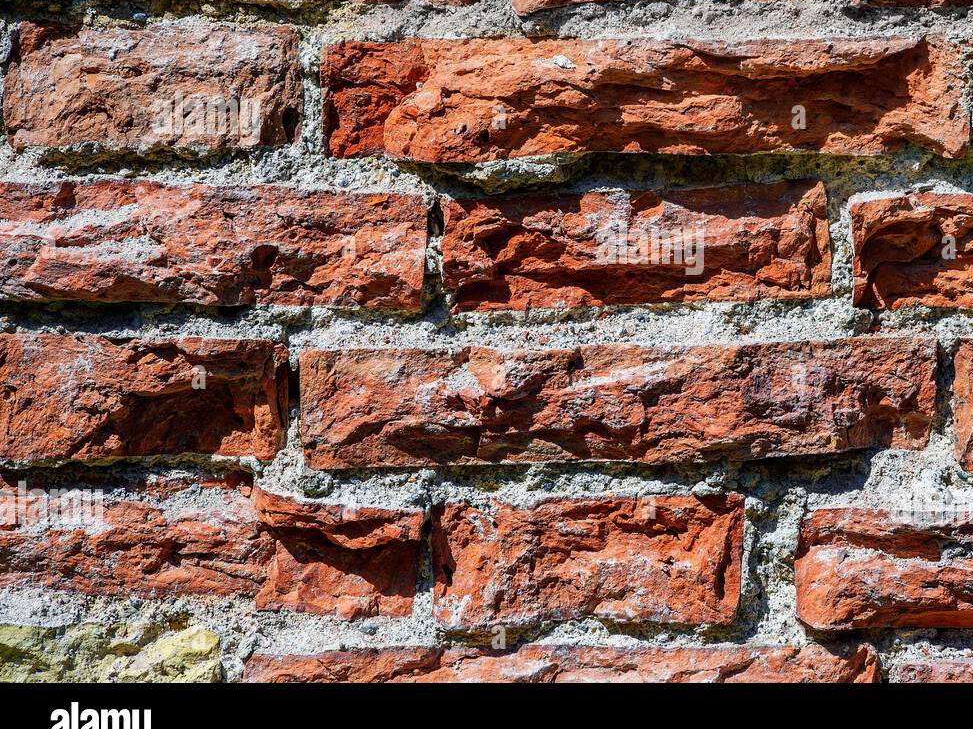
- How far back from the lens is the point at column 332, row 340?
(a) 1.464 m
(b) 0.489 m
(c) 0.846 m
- b
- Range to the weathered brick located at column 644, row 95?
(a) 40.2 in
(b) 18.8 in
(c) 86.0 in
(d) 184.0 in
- b
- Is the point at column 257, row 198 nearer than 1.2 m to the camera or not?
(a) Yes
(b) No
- a
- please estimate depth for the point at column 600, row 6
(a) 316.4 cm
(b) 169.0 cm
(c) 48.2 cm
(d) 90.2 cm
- c
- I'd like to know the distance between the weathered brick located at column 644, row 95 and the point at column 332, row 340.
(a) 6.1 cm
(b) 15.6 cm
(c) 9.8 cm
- b
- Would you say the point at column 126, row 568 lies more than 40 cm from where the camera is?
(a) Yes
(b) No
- a
